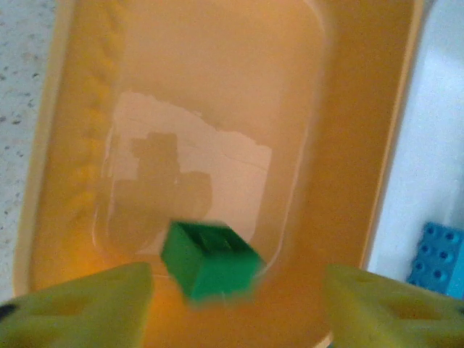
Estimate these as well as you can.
<question>Check whether the end effector's approach axis comes within 0.04 meters of the orange-yellow tray at column 354, row 131.
(A) No (B) Yes</question>
<answer>A</answer>
<question>What is the remaining forward travel for the fingers to reach the orange-yellow tray at column 354, row 131?
(A) 0.099 meters (B) 0.170 meters</question>
<answer>A</answer>
